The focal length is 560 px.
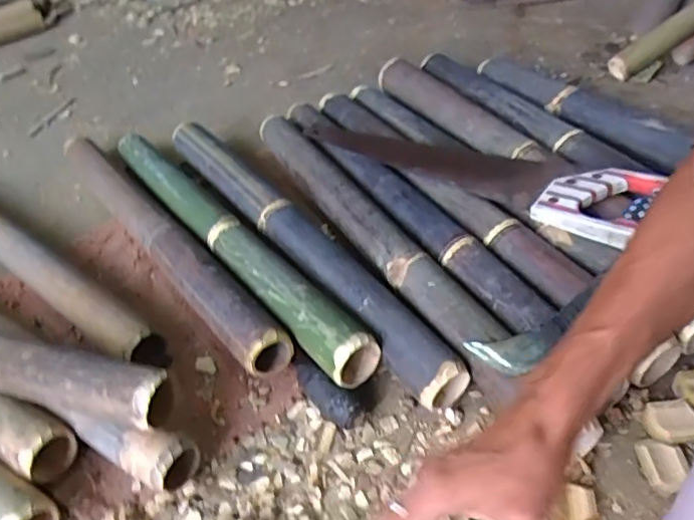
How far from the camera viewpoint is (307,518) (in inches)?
20.06

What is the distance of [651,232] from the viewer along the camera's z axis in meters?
0.35

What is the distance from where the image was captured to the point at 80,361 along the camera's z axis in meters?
0.53

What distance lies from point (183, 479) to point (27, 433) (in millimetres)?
159

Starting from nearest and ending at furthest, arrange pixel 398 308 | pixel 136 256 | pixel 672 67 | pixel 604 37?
pixel 398 308 < pixel 136 256 < pixel 672 67 < pixel 604 37

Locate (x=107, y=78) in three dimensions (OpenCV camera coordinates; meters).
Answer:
(-0.553, -0.419, 1.288)

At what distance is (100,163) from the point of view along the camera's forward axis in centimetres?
90.4

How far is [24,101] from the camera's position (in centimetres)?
125.9

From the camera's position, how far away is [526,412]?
32.1cm

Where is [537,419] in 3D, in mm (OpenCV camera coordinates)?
(106, 88, 316)

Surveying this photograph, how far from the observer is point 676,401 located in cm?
54.1

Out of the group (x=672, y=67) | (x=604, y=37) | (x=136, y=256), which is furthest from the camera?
(x=604, y=37)

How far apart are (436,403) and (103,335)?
1.238 ft

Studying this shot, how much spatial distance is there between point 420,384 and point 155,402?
24.9cm

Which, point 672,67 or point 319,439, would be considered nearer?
point 319,439

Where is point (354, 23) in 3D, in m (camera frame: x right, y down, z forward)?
(0.015, -0.513, 1.228)

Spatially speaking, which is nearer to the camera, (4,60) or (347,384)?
(347,384)

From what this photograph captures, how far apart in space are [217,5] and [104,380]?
49.63 inches

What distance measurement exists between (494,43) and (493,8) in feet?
0.37

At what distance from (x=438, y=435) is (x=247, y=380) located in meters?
0.21

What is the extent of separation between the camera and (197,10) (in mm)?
1458

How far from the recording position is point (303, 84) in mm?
1110
